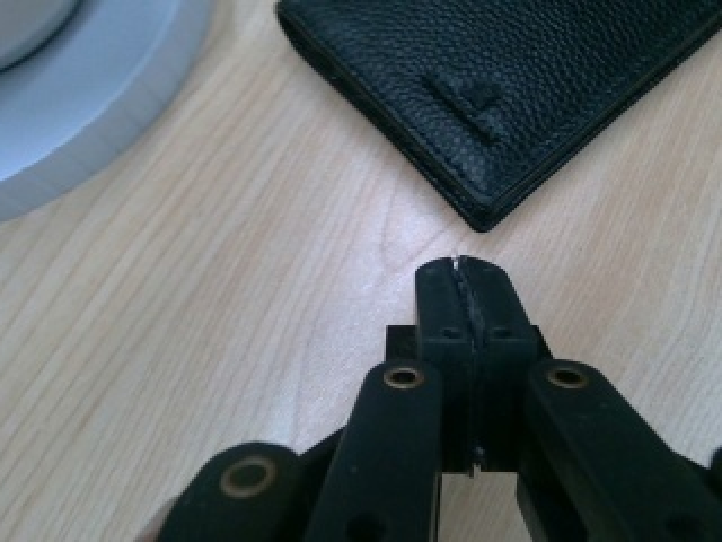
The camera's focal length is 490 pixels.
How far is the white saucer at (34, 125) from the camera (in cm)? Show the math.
True span: about 4.0 cm
Opposite edges: (33, 56), (100, 169)
Span in pixels = sqrt((100 - 33)^2 + (169 - 56)^2) = 131 px
Depth = focal length * true span / span in pixels = 490 * 4.0 / 131 = 15.0 cm
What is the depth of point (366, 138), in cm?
14.9
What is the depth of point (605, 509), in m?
0.050
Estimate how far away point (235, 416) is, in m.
0.127
